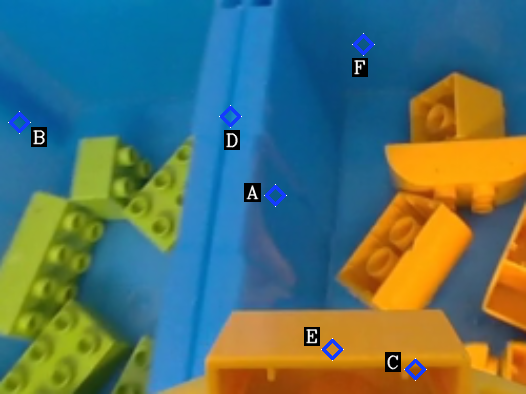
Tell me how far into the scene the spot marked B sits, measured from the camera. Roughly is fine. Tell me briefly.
The depth is 301mm.
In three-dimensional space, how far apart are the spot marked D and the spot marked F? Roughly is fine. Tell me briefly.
Close to 99mm.
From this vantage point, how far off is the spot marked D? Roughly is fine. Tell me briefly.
Close to 183mm.
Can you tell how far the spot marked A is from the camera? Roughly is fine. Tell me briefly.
It's roughly 192mm from the lens.
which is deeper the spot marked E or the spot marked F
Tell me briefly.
Farther: the spot marked F
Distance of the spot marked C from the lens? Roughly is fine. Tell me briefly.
Looks like 75mm.
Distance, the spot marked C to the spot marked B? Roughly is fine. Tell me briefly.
That's roughly 271mm.
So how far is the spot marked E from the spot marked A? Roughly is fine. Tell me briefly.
Close to 121mm.
